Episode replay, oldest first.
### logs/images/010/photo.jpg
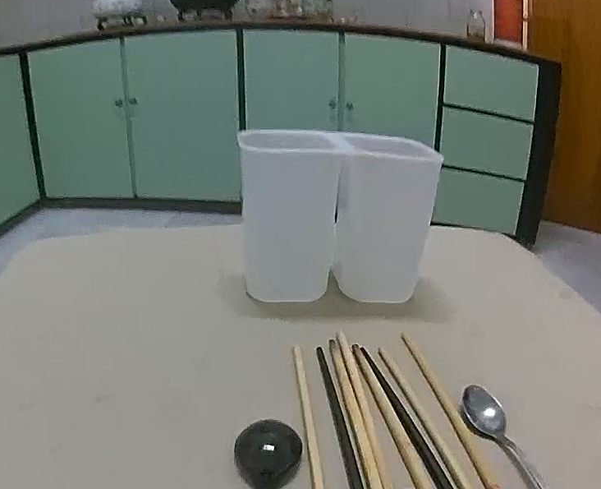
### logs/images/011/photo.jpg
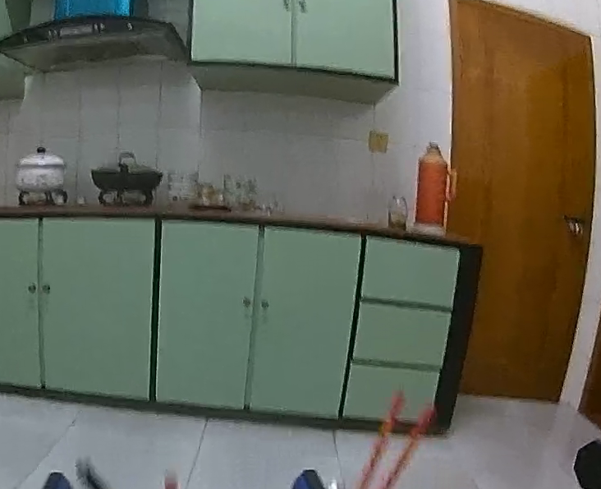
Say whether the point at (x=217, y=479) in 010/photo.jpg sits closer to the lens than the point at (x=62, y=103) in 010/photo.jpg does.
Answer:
Yes.
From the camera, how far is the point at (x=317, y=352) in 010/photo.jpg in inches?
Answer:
13.4 inches.
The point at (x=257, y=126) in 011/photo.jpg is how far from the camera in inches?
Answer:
91.1 inches.
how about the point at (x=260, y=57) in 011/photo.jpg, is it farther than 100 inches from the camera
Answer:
No.
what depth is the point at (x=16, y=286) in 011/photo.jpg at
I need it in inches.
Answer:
69.2 inches.
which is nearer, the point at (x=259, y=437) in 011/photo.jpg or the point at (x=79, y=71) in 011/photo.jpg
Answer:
The point at (x=259, y=437) in 011/photo.jpg.
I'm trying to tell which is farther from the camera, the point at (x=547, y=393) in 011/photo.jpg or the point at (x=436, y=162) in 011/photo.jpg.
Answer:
The point at (x=547, y=393) in 011/photo.jpg.
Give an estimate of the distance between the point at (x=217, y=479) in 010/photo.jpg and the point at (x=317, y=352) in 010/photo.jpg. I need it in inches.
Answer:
5.1 inches.
